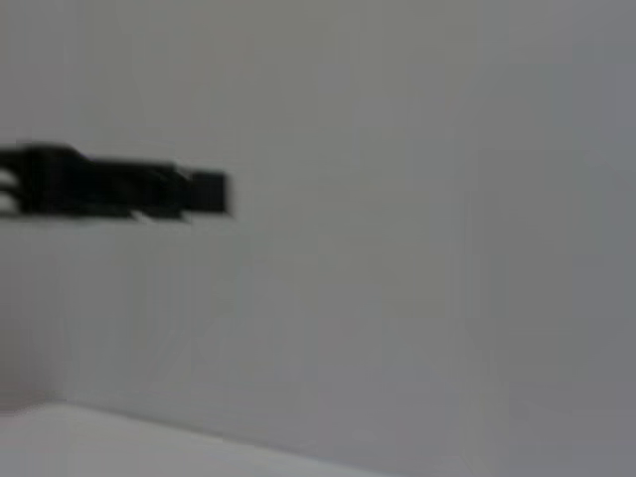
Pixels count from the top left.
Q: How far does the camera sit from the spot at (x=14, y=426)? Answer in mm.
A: 712 millimetres or so.
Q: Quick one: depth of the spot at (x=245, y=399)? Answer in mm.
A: Roughly 627 millimetres.
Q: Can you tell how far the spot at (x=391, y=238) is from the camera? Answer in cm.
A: I'd say 51.0 centimetres.
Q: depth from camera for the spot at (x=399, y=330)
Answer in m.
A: It's 0.514 metres away.
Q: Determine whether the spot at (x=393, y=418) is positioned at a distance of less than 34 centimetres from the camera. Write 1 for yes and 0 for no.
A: 0
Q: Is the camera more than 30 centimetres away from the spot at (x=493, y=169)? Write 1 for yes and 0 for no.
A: 1
